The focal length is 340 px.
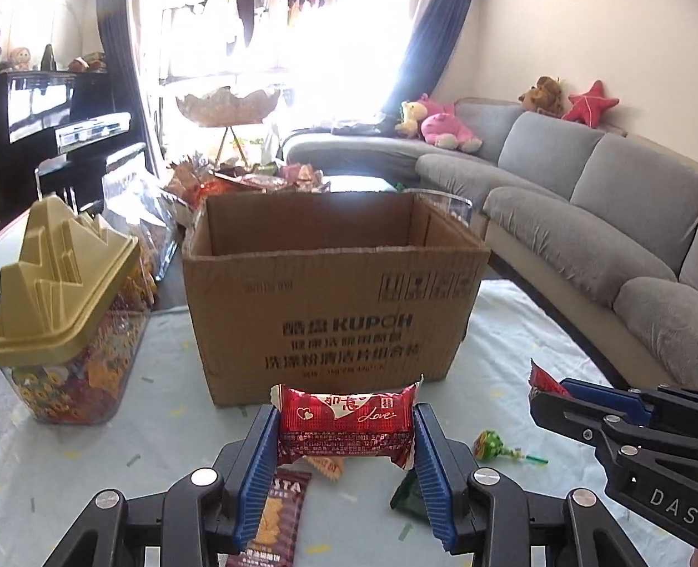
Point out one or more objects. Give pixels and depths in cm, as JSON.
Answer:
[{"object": "grey sofa", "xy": [626, 209], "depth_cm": 112.8}, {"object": "open cardboard box", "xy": [337, 304], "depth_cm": 24.4}, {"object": "gold lid", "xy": [70, 304], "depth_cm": 21.1}, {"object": "green lollipop", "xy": [492, 445], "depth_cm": 23.8}]

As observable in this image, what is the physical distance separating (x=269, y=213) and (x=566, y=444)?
38.0 centimetres

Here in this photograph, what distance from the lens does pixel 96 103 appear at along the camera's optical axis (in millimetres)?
1723

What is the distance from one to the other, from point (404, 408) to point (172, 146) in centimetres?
413.9

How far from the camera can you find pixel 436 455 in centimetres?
7.8

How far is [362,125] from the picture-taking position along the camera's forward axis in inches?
79.33

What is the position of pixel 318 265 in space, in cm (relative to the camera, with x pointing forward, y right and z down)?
(22.3, -2.0, -1.2)

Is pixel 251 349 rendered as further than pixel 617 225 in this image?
No

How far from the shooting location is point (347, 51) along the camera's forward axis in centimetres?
310.1

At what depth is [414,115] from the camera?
2337 millimetres

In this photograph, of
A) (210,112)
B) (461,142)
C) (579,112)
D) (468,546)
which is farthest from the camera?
(461,142)

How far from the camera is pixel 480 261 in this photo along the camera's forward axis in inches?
10.01

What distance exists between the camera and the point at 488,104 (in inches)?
85.83

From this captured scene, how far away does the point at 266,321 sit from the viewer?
0.237 m

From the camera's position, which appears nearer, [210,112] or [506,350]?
[506,350]

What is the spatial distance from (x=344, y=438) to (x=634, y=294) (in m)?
0.965

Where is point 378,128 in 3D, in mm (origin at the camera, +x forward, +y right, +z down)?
(2095, 197, -1035)

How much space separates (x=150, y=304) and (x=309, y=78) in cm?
408.2
